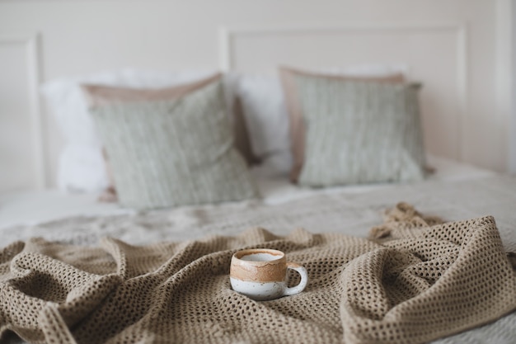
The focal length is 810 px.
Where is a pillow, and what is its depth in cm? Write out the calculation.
Location: (83, 129)
Endpoints: (63, 135), (235, 81)
Size in the image = √((235 - 63)² + (135 - 81)²) = 180 px
True size ≈ 53.1 cm
Depth = focal length · true size / size in the image = 810 · 53.1 / 180 = 238.9 cm
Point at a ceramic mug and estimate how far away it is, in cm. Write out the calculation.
Location: (264, 274)
Endpoints: (230, 269), (307, 281)
Size in the image = √((307 - 230)² + (281 - 269)²) = 78 px
True size ≈ 12.3 cm
Depth = focal length · true size / size in the image = 810 · 12.3 / 78 = 127.7 cm
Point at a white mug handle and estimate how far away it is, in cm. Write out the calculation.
Location: (301, 283)
Endpoints: (293, 294), (300, 266)
Size in the image = √((300 - 293)² + (294 - 266)²) = 29 px
True size ≈ 4.7 cm
Depth = focal length · true size / size in the image = 810 · 4.7 / 29 = 131.3 cm
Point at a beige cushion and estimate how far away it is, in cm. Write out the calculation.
Location: (170, 144)
Endpoints: (84, 91), (255, 189)
Size in the image = √((255 - 84)² + (189 - 91)²) = 197 px
True size ≈ 51.1 cm
Depth = focal length · true size / size in the image = 810 · 51.1 / 197 = 210.1 cm
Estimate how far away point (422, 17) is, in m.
2.904
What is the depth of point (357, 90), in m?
2.330
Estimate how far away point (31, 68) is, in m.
2.672
